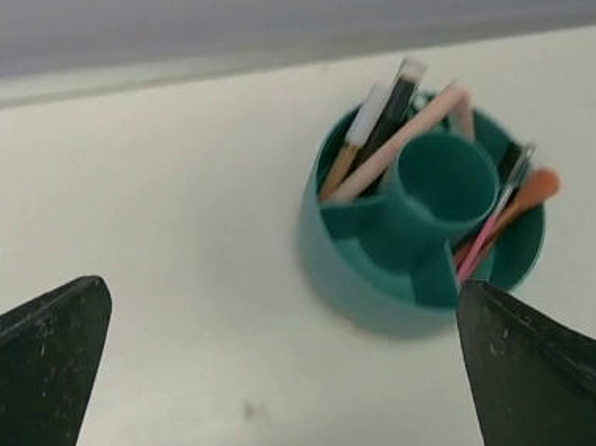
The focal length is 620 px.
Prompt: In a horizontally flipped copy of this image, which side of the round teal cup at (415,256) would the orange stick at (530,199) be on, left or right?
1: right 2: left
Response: 2

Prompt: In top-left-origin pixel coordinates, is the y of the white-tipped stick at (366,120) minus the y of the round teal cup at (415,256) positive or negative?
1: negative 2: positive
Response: 1

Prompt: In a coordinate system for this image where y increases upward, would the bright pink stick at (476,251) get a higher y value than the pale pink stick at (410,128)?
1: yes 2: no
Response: 2

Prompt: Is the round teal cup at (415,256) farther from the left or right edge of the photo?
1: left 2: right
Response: 1

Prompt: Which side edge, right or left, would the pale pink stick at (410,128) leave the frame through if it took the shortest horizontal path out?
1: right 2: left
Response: 1

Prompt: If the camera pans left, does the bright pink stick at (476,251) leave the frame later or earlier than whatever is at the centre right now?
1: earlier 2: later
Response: 1

